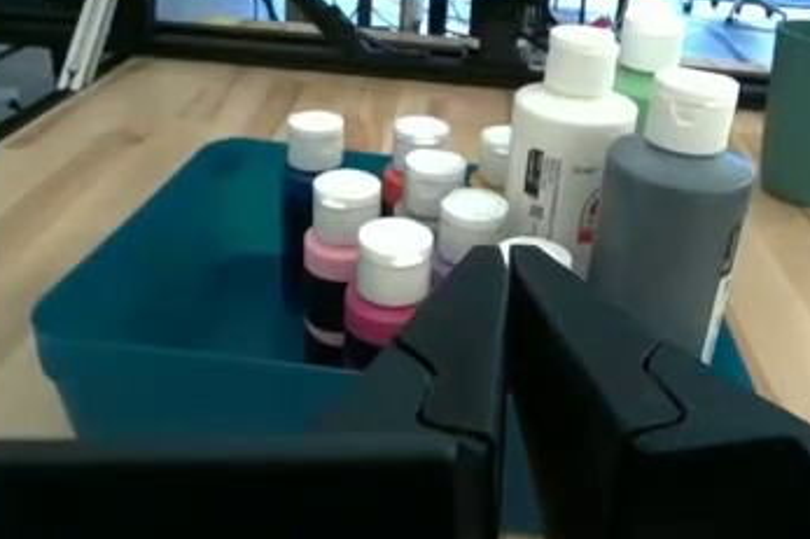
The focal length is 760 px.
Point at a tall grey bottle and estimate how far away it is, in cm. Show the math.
Position in the image: (678, 183)
Opposite edges: (602, 194), (741, 224)
Size in the image = √((741 − 602)² + (224 − 194)²) = 142 px
Actual size ≈ 4.6 cm
Distance = focal length × actual size / size in the image = 760 × 4.6 / 142 = 24.6 cm
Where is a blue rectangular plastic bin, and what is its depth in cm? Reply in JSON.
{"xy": [164, 325], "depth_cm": 36.4}
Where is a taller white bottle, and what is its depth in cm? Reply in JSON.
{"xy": [575, 115], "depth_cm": 28.7}
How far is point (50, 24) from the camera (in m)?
0.766
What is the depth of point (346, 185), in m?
0.299
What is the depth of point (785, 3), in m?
5.199
